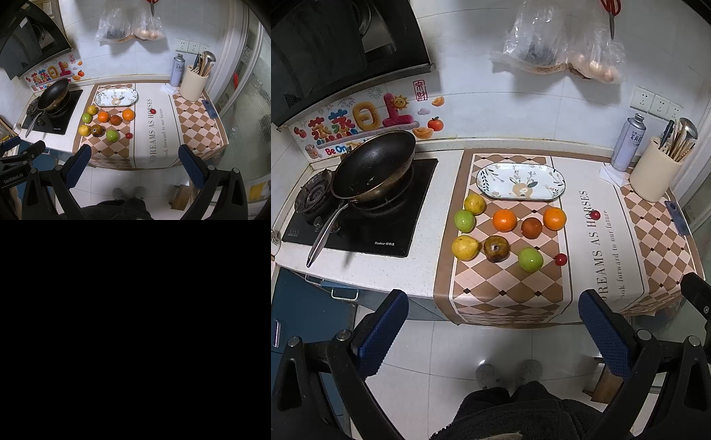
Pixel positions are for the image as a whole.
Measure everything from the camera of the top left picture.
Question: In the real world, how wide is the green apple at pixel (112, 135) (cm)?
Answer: About 6.7 centimetres

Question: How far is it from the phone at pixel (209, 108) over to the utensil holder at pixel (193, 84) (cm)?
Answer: About 21.5 centimetres

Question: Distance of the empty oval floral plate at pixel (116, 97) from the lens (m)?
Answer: About 0.673 metres

